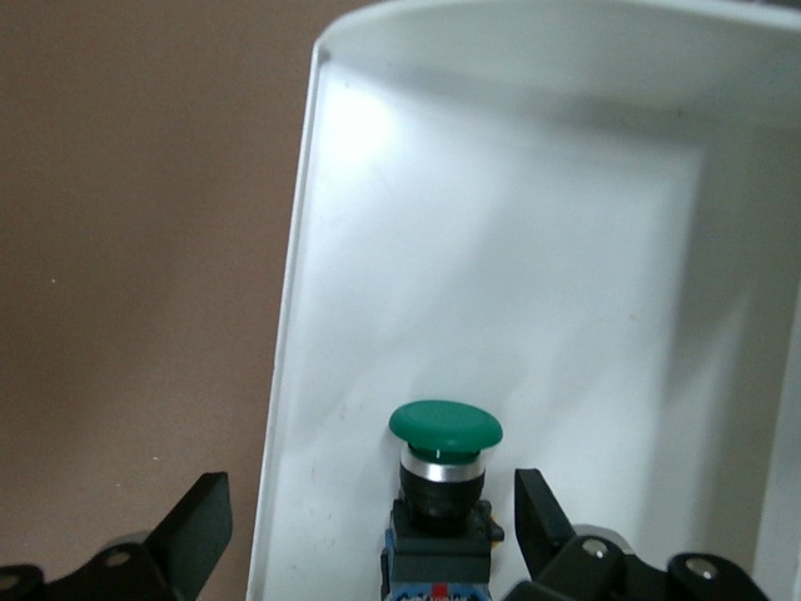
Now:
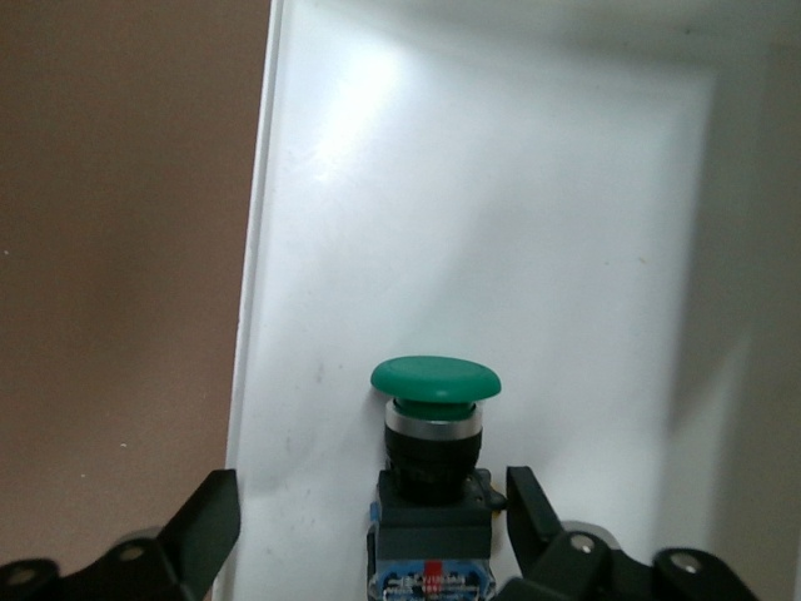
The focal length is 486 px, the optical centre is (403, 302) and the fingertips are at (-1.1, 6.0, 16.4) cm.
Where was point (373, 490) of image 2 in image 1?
[387, 517]
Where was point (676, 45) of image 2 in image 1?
[669, 125]
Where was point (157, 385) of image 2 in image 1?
[186, 404]
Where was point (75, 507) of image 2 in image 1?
[111, 513]
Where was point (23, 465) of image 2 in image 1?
[64, 473]
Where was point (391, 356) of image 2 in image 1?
[406, 400]
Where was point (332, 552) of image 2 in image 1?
[350, 570]
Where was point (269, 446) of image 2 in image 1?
[296, 474]
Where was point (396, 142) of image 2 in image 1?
[414, 206]
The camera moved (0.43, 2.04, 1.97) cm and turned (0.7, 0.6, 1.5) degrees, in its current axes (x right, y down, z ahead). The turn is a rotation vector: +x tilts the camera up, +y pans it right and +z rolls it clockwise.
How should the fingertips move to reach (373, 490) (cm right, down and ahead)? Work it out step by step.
Same point in image 1: (387, 517)
Lens distortion: small
Without the rotation = (387, 517) rotated by (-0.7, -0.6, -1.5) degrees = (388, 525)
Parallax in y = 525 − 490 = 35 px
Pixels from centre = 525 − 302 = 223 px
Depth = (focal length × move down − pixels from centre × move ahead) ÷ parallax = (486 × 2.04 − 223 × 1.97) ÷ 35 = (991.44 − 439.31) ÷ 35 = 552.13 ÷ 35 = 15.8 cm
Right of the camera = (x − centre x) × depth ÷ focal length = (373 − 403) × 15.8 ÷ 486 = -1.0 cm
Down from the camera = (y − centre y) × depth ÷ focal length = (490 − 302) × 15.8 ÷ 486 = 6.1 cm
Offset = (right, down, depth) − fingertips = (-1.0, 6.1, 15.8) − (-1.1, 6.0, 16.4) = (0.1, 0.1, -0.6) cm
Would the fingertips close on that exact spot? yes
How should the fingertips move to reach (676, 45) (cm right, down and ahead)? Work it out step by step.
Same point in image 1: (669, 125)
Lens distortion: small
Without the rotation = (669, 125) rotated by (-0.7, -0.6, -1.5) degrees = (657, 126)
Parallax in y = 126 − 45 = 81 px
Pixels from centre = 126 − 302 = -176 px
Depth = (focal length × move down − pixels from centre × move ahead) ÷ parallax = (486 × 2.04 − (-176) × 1.97) ÷ 81 = (991.44 − (-346.72)) ÷ 81 = 1338.16 ÷ 81 = 16.5 cm
Right of the camera ≈ 9.4 cm
Down from the camera ≈ -8.8 cm
Offset = (right, down, depth) − fingertips = (9.4, -8.8, 16.5) − (-1.1, 6.0, 16.4) = (10.5, -14.8, 0.1) cm
Would the fingertips close on that exact spot? no
